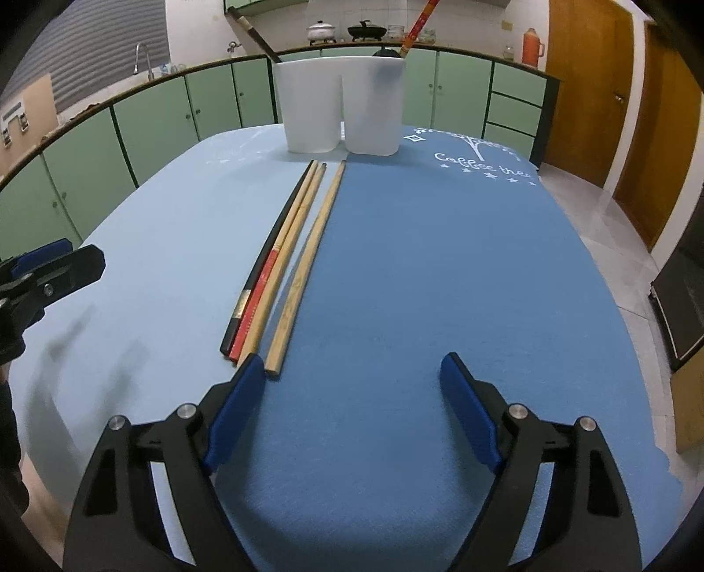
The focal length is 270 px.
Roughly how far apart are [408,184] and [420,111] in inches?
69.56

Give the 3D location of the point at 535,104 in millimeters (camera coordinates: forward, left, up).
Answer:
(1135, -1187, 1188)

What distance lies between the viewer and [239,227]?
199 millimetres

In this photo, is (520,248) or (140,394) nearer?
(140,394)

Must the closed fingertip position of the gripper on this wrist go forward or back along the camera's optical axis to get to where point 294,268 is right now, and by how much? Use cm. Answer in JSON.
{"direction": "forward", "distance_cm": 3.6}

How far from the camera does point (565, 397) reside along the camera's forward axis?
0.100m

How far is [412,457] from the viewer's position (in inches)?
3.62

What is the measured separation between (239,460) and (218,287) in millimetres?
105

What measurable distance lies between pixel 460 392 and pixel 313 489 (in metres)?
0.070

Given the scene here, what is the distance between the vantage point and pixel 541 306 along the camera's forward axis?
0.460ft

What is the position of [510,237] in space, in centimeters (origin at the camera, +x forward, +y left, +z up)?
(18.5, -12.5, 3.9)

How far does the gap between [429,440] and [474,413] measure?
3.1 centimetres

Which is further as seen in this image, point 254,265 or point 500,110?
point 500,110

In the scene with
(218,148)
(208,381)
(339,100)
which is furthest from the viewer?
(218,148)

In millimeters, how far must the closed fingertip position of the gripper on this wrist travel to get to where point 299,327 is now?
33

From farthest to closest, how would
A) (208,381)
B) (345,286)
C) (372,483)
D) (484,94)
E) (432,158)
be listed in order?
(484,94)
(432,158)
(345,286)
(208,381)
(372,483)

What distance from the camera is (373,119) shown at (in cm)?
25.7

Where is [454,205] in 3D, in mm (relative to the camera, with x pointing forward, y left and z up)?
(214, -87, 71)

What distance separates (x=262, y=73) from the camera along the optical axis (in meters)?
1.528

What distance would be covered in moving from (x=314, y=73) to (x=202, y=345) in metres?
0.280

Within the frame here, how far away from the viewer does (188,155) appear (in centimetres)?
35.5

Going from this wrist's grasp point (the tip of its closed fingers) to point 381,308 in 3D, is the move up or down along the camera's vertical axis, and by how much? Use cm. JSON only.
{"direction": "up", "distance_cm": 2.5}

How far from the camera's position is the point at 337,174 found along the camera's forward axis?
24.5 centimetres

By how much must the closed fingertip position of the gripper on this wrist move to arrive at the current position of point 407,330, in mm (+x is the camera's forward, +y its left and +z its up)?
(5, -26, 15)

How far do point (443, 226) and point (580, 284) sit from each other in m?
0.122

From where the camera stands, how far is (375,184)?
9.34 inches

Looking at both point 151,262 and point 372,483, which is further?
point 151,262
